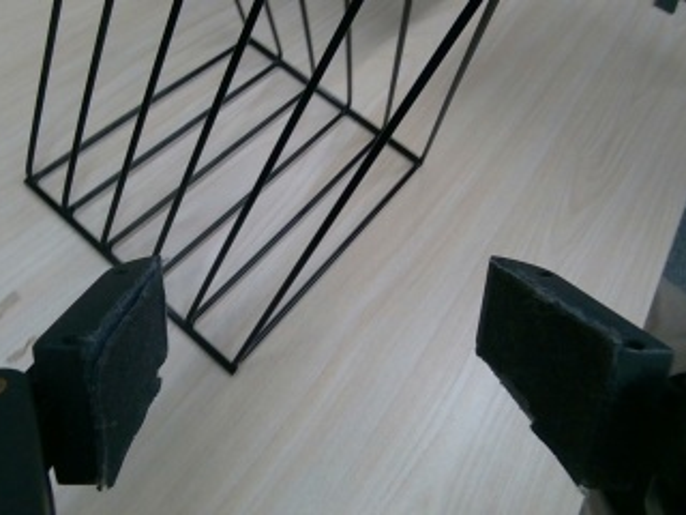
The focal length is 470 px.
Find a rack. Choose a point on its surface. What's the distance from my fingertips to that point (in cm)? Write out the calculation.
Where the fingertips would meet: pixel (322, 288), depth ≈ 11.4 cm
Rack: pixel (247, 164), depth ≈ 29.9 cm
Forward = object depth − fingertip depth = 29.9 − 11.4 = 18.5 cm
Right of the fingertips ≈ -3.2 cm
Down from the fingertips ≈ -6.7 cm
Distance = √(forward² + right² + down²) = √(18.5² + (-3.2)² + (-6.7)²) = 19.9 cm
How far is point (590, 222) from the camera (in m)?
0.324
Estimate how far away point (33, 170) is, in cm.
27.1
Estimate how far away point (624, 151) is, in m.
0.364
